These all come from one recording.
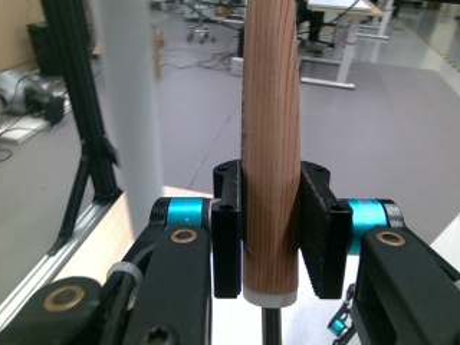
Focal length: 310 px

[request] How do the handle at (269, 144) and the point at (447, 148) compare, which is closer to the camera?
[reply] the handle at (269, 144)
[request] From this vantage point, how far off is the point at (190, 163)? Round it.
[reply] 177 centimetres
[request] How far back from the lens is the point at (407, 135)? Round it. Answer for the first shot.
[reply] 221 centimetres
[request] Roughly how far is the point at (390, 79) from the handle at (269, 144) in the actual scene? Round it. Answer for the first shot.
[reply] 367 centimetres
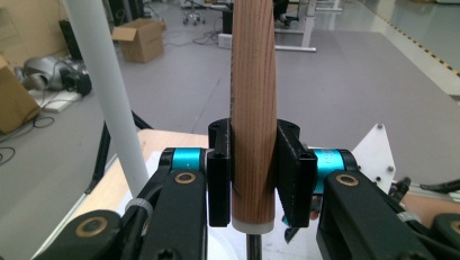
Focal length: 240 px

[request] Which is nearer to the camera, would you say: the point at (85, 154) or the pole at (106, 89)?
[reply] the pole at (106, 89)
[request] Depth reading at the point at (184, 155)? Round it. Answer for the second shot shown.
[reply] 9 centimetres
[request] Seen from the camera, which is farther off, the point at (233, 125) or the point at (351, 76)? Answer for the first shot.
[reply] the point at (351, 76)
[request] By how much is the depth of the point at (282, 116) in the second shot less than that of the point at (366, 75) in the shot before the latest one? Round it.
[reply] 143 centimetres
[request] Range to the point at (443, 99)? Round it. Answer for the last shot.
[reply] 204 centimetres
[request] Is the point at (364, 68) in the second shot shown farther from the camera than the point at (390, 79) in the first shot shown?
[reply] no
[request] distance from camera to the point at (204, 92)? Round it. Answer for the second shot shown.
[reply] 208 centimetres
